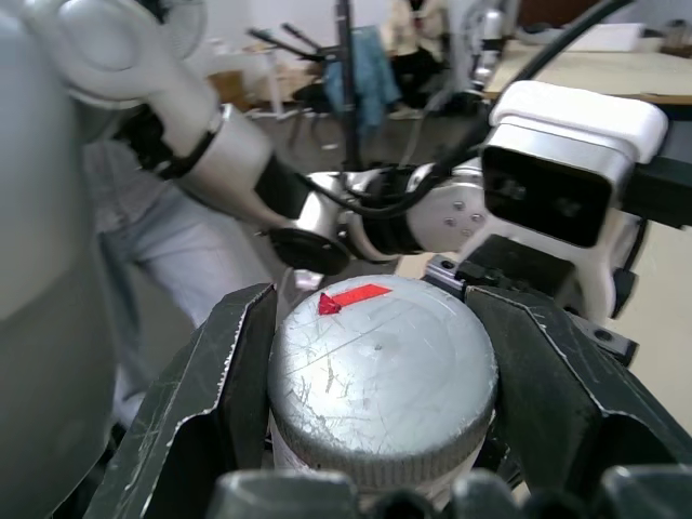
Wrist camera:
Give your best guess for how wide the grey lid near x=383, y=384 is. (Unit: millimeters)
42 mm.
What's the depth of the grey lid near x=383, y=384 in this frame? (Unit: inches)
3.1 in.
